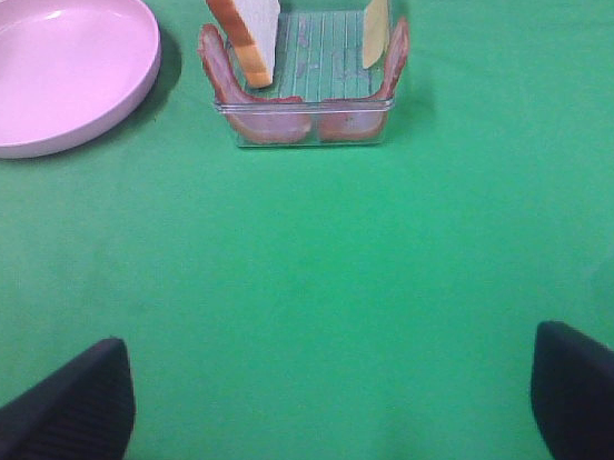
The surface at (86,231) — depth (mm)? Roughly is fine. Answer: 411 mm
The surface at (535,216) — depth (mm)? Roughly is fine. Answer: 383 mm
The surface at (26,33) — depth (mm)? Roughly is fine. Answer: 536 mm
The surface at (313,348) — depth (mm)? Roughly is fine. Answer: 345 mm
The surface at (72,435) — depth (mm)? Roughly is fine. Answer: 96 mm
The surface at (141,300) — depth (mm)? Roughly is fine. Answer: 376 mm
